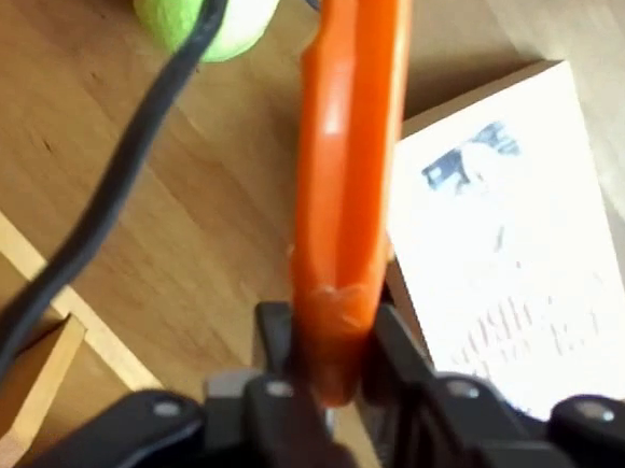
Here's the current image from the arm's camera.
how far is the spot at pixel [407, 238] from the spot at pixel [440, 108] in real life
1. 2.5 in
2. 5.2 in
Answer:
1. 2.5 in
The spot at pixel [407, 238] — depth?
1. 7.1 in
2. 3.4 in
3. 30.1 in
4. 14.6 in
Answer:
4. 14.6 in
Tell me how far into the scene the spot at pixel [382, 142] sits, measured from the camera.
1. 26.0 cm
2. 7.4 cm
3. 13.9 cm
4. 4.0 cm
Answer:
3. 13.9 cm
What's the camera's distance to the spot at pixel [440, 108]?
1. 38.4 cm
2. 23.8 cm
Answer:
1. 38.4 cm
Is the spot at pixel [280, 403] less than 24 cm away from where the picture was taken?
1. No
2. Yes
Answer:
2. Yes
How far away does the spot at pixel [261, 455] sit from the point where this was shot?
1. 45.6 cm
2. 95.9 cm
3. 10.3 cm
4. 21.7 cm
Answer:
3. 10.3 cm
